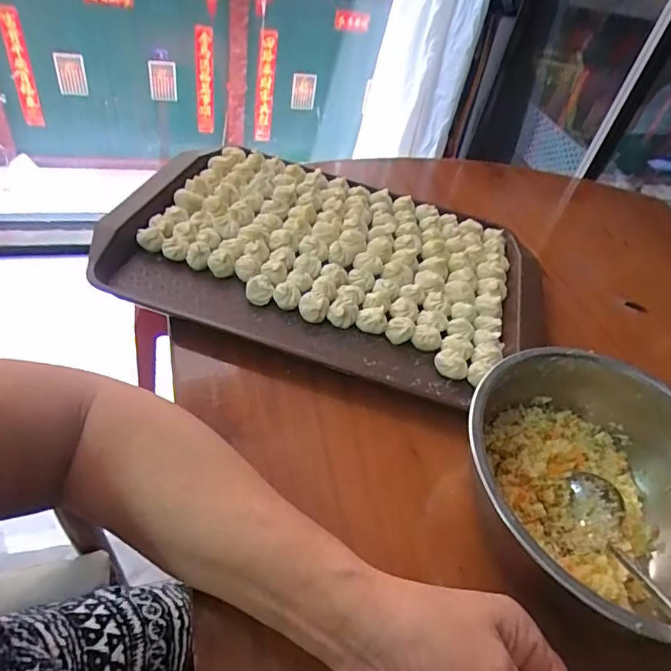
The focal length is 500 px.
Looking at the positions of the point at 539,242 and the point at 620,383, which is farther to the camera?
the point at 539,242

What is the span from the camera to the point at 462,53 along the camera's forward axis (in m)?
1.355

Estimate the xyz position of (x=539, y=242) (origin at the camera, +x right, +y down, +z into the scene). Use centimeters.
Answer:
(38.9, -17.6, 96.2)

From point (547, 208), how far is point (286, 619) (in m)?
0.828

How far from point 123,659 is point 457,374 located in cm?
42.4

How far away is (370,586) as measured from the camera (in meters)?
0.241

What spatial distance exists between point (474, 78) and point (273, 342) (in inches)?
51.86

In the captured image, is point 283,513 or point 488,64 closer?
point 283,513

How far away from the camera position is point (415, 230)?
560 millimetres

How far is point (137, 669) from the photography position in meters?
0.494

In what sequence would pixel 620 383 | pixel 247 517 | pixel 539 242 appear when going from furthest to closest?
pixel 539 242
pixel 620 383
pixel 247 517

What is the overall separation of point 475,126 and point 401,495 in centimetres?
147.7

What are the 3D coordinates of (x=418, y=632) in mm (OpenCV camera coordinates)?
(37, 132, 224)

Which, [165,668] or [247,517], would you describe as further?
[165,668]

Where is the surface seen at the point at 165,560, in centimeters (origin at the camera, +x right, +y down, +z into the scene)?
(-9.5, 12.5, 28.2)

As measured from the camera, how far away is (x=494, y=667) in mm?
216

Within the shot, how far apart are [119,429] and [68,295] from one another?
1690 mm

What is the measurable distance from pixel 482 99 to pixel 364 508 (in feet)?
4.706

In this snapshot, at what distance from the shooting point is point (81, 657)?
475mm

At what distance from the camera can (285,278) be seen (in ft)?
1.553

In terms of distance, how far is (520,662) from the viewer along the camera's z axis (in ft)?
0.779

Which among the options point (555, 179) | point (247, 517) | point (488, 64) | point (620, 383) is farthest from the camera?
point (488, 64)

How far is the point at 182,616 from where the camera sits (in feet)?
1.800
